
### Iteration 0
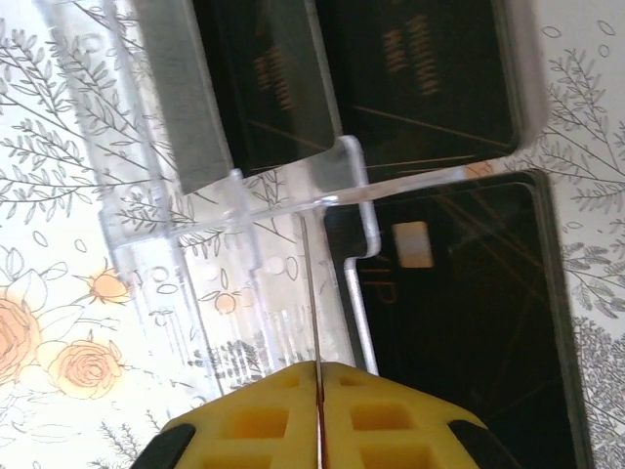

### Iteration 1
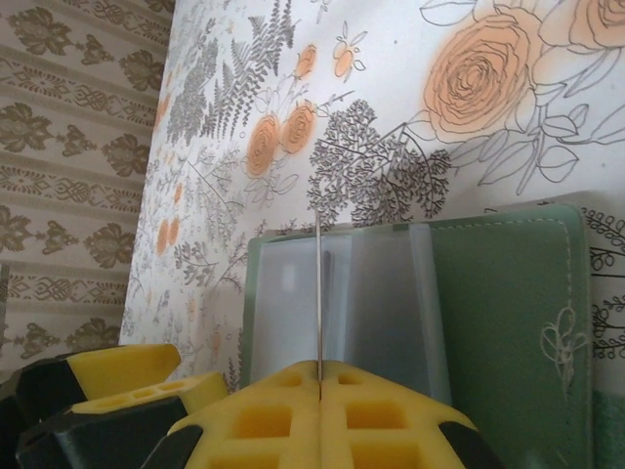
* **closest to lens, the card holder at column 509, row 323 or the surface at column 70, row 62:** The card holder at column 509, row 323.
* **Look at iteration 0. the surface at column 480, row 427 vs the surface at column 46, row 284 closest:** The surface at column 480, row 427.
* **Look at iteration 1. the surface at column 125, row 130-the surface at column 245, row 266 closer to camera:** The surface at column 245, row 266.
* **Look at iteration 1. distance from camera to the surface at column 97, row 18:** 0.57 m.
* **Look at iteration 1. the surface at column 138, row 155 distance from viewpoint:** 0.60 m.
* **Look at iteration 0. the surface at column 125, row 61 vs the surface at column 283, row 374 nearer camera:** The surface at column 283, row 374.
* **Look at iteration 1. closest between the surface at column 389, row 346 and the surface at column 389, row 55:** The surface at column 389, row 346.
